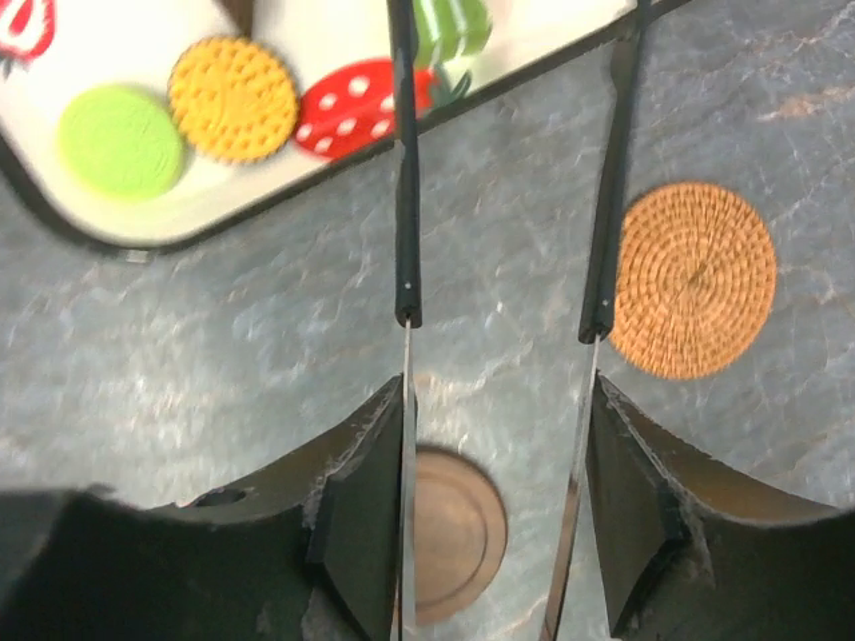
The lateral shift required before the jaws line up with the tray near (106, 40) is 6 inches left.
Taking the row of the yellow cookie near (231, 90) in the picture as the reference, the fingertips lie below it.
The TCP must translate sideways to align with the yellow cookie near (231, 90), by 4 inches left.
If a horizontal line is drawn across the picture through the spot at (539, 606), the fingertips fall above it.
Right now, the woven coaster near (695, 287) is 7 inches from the gripper tips.
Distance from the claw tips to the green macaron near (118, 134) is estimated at 8 inches.
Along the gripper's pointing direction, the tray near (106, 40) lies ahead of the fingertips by 6 inches.
